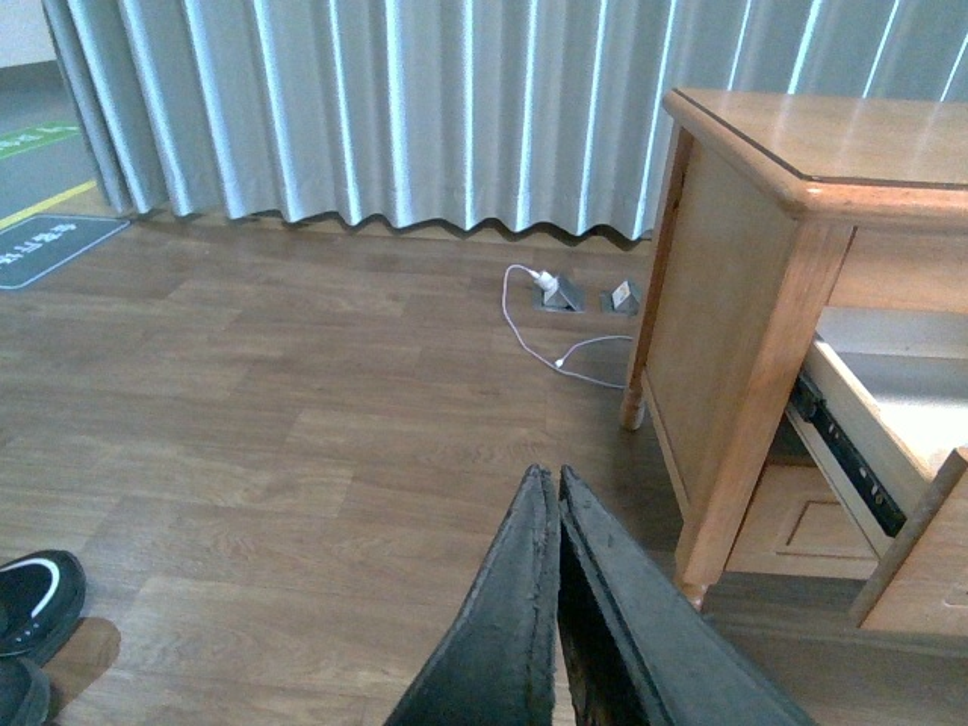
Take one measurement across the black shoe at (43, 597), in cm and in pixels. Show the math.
Real size ≈ 11.4 cm
Edges: (43, 551), (43, 663)
Apparent size = 663 - 551 = 112 px
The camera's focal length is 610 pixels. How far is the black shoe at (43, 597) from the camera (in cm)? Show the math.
Depth = focal length · real size / apparent size = 610 · 11.4 / 112 = 62.1 cm
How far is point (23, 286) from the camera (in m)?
1.45
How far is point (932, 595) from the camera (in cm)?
36.3
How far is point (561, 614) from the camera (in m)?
0.08
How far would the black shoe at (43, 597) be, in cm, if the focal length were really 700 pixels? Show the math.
Depth = focal length · real size / apparent size = 700 · 11.4 / 112 = 71.2 cm
